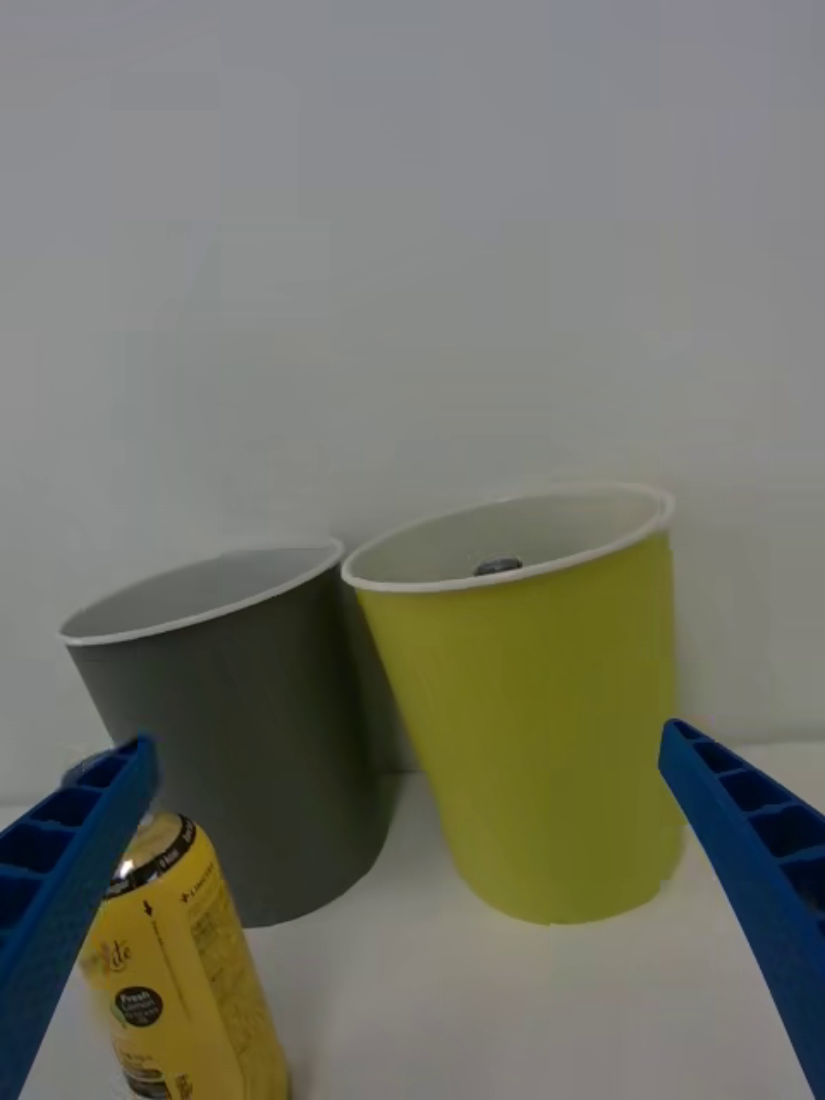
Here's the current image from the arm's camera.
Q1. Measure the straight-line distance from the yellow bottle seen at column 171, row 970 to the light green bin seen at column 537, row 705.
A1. approximately 20.3 cm

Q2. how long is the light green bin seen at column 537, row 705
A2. approximately 27.8 cm

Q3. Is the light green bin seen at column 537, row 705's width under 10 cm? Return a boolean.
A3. false

